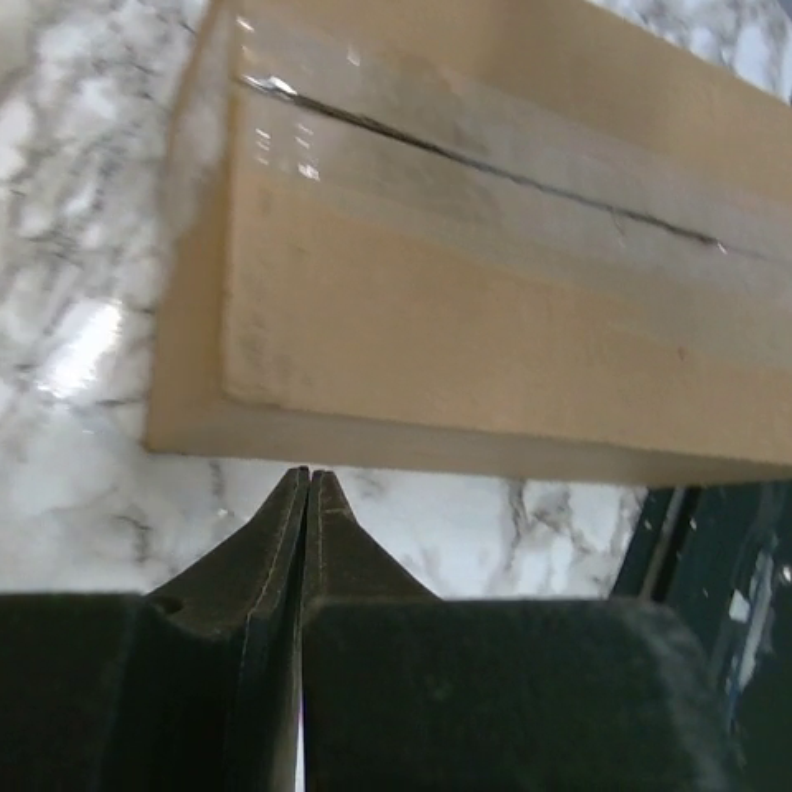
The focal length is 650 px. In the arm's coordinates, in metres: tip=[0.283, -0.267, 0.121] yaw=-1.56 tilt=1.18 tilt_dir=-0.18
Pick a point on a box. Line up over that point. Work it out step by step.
Box: at (504, 238)
Spot straight below the gripper: (206, 519)
Gap right in the image ≈ 0.060 m
Gap up in the image ≈ 0.075 m
Image right, in the arm's axes = (cos(yaw), sin(yaw)) = (cos(-1.56), sin(-1.56)) = (0.011, -1.000)
Image up, in the arm's axes = (-sin(yaw), cos(yaw)) = (1.000, 0.011)
Move = gap right × image right + gap up × image up = 0.060 × (0.011, -1.000) + 0.075 × (1.000, 0.011) = (0.076, -0.059) m
New position = tip + move = (0.283, -0.267) + (0.076, -0.059) = (0.359, -0.326) m
Distance to move = √(0.076² + (-0.059)²) = 0.096 m
Lined up already (within 0.02 m)? 0.096 ≥ 0.02, so no
